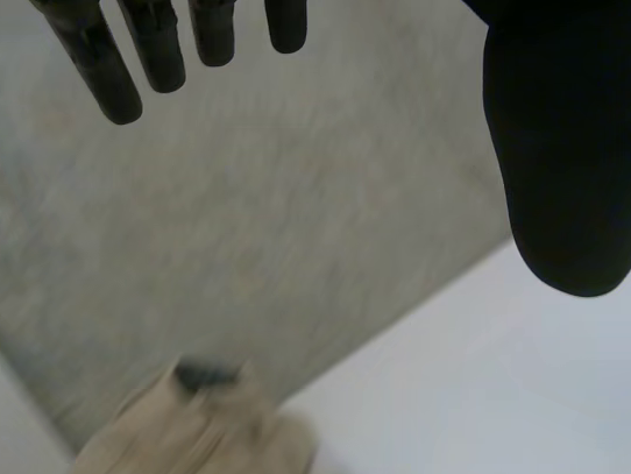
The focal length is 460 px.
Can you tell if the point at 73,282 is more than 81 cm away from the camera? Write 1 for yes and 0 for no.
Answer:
0
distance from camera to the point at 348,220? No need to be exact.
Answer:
About 57 cm.
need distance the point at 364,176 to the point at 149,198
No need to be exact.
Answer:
About 26 cm.
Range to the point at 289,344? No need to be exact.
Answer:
About 56 cm.
